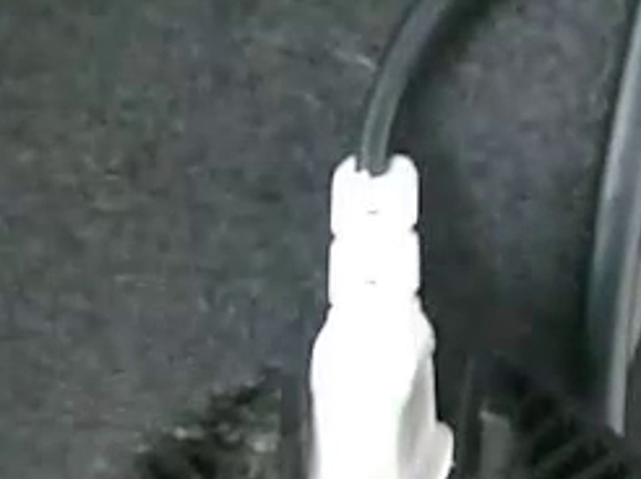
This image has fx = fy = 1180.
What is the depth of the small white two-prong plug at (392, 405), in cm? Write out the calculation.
Actual size ≈ 1.4 cm
Endpoints: (310, 394), (437, 412)
Size in the image = √((437 − 310)² + (412 − 394)²) = 128 px
Distance = focal length × actual size ÷ size in the image = 1180 × 1.4 ÷ 128 = 12.9 cm
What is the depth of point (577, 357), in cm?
13.0
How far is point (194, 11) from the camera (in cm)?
11.3
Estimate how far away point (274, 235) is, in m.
0.12
